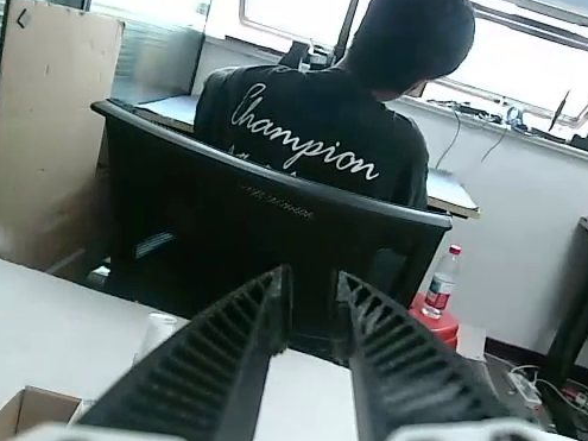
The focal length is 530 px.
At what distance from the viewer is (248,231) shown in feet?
2.584

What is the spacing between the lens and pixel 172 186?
0.787 m

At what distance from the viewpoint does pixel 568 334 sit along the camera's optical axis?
90.29 inches

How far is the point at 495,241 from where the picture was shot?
2.356 metres

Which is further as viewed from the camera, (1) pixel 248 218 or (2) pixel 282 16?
(2) pixel 282 16

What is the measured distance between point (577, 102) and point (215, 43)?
159.5 centimetres

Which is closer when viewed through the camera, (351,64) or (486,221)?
(351,64)

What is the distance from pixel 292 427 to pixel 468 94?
2027mm

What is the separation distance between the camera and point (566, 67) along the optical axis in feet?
7.091

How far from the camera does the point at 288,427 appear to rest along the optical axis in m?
0.514

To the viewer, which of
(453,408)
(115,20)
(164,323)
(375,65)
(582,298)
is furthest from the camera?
(582,298)

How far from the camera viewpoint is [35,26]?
138.9 centimetres

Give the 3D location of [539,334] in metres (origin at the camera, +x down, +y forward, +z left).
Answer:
(0.530, 2.453, -1.142)

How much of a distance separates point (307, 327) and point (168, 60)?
1.613 meters

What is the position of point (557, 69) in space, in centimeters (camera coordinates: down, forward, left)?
(-63.4, 217.0, -110.9)

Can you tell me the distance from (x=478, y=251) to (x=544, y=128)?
0.607 meters

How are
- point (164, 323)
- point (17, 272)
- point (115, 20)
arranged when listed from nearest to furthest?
point (164, 323) → point (17, 272) → point (115, 20)

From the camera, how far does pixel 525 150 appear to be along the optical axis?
2.223 metres

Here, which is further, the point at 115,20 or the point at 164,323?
the point at 115,20

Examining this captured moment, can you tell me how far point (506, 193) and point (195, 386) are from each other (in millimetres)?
2390

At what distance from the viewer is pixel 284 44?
2.344 m

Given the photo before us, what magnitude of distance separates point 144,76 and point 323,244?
1.543 m

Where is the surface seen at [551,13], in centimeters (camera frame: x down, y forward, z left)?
(-83.1, 206.7, -103.6)
